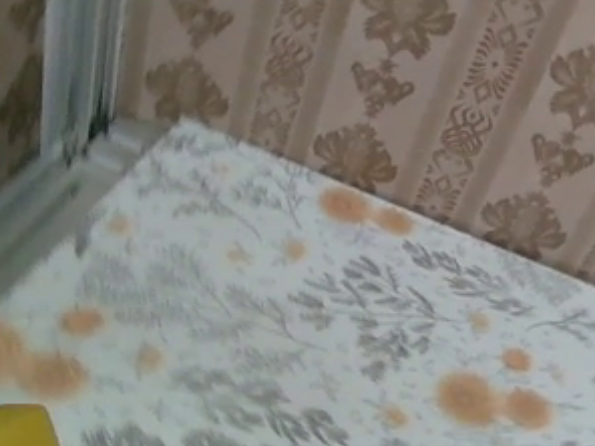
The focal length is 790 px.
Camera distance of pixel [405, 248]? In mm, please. around 589 millimetres
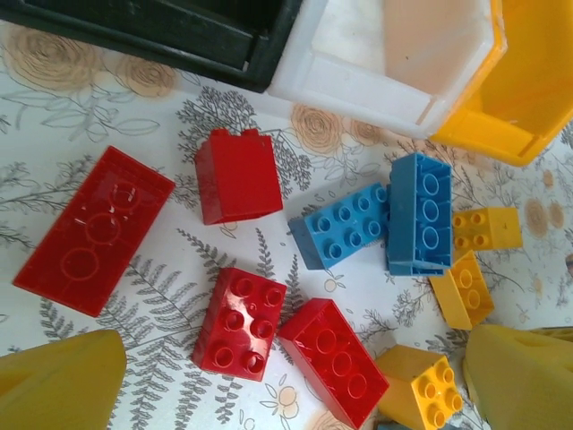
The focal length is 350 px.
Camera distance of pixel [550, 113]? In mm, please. around 268 millimetres
